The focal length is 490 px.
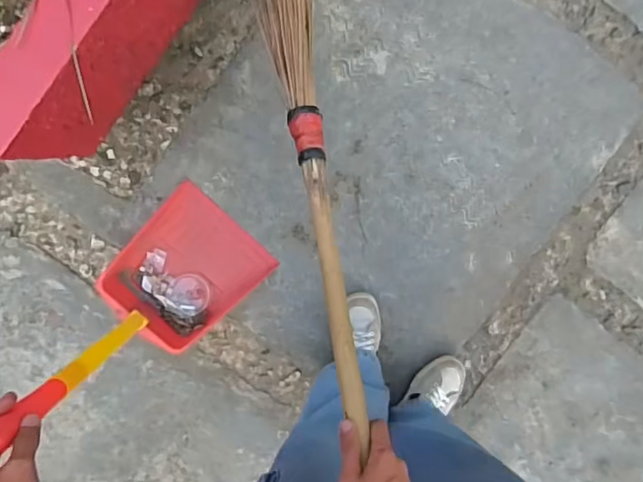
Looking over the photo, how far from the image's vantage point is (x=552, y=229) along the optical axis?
1.11m

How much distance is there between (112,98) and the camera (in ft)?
2.79

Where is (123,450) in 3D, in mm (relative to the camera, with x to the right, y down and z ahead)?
(-455, 487, 1214)

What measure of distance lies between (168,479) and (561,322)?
1013 millimetres

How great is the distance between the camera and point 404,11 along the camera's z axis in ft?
3.44

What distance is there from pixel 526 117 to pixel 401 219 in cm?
37.1

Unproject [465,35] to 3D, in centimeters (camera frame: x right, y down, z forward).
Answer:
(32.5, -46.0, 105.3)

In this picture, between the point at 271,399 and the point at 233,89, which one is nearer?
the point at 233,89

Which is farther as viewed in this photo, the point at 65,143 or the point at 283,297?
the point at 283,297

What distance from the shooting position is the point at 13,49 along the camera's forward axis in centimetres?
66.3

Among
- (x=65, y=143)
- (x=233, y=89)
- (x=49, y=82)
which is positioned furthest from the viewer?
(x=233, y=89)

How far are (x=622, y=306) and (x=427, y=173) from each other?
584 mm

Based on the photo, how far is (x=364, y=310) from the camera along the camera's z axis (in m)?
1.09

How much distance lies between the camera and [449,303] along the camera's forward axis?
1152 mm

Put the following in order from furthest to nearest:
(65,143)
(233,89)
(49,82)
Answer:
1. (233,89)
2. (65,143)
3. (49,82)

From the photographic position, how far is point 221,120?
42.75 inches

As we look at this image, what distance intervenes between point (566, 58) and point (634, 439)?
959mm

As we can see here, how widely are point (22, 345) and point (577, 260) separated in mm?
1293

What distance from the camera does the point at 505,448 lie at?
119.6 cm

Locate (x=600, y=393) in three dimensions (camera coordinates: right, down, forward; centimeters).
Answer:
(69.8, 37.9, 119.1)

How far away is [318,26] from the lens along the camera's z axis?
3.443 ft

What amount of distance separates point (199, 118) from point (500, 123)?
0.68 metres

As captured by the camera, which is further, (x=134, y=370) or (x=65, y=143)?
(x=134, y=370)
